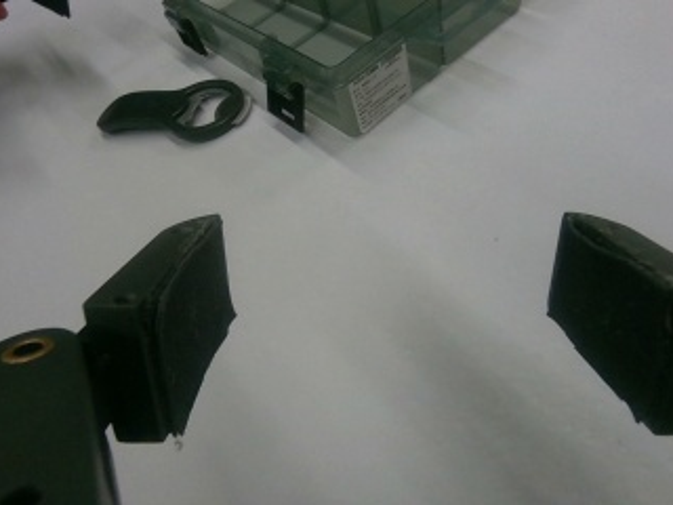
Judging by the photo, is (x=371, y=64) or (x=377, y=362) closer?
(x=377, y=362)

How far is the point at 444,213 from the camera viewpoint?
183 millimetres

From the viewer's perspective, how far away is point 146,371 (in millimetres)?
70

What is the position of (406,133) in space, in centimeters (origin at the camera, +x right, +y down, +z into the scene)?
(3.4, -5.6, 21.5)

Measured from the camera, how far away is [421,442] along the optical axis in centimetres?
13.6

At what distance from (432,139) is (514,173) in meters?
0.042

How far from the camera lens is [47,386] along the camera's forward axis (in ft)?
0.203

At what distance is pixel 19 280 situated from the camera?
0.230 meters

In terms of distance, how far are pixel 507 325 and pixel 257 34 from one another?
17.4cm

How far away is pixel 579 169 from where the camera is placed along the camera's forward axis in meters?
0.178

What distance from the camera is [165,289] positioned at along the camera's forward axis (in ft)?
0.241

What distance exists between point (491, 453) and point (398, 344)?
4.4 centimetres

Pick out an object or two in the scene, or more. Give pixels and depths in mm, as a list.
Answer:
- white label (381,87): 210 mm

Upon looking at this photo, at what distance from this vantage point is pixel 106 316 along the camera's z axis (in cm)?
6.9

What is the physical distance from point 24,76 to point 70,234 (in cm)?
20.3

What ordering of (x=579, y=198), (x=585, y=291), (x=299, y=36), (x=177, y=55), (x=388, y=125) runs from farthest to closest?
(x=177, y=55) → (x=299, y=36) → (x=388, y=125) → (x=579, y=198) → (x=585, y=291)

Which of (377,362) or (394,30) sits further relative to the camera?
(394,30)

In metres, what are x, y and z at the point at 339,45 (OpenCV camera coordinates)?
(0.002, -0.122, 0.269)
